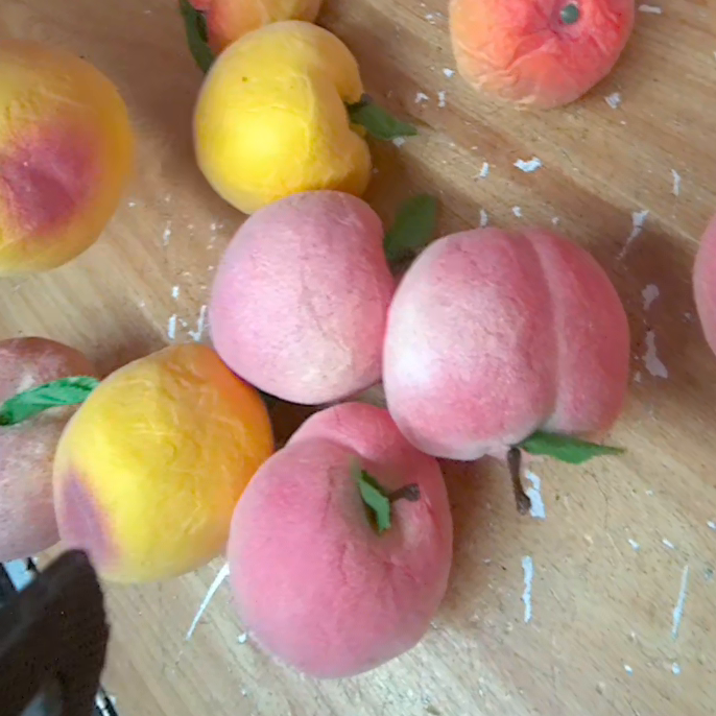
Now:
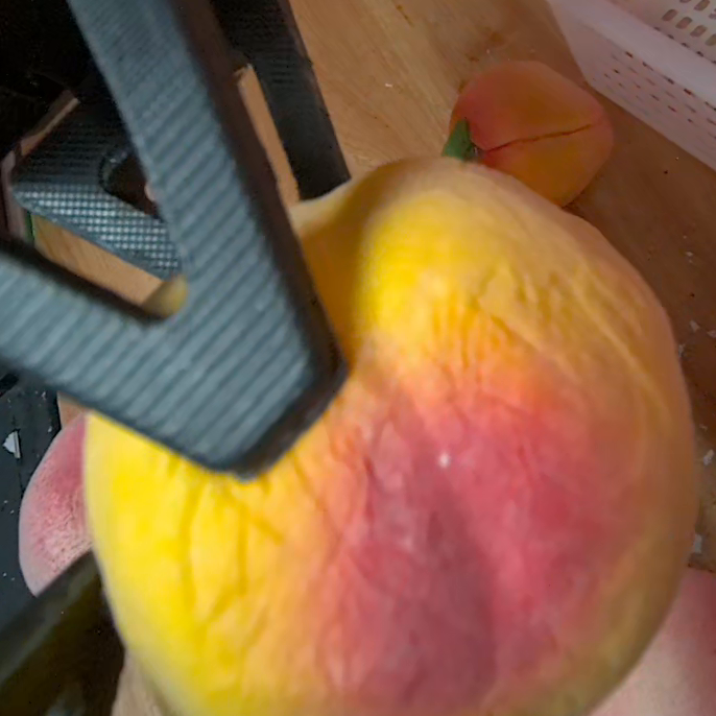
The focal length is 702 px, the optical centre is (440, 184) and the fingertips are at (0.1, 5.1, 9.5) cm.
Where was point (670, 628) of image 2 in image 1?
[408, 283]
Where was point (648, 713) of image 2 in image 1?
[402, 347]
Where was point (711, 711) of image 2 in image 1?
[438, 319]
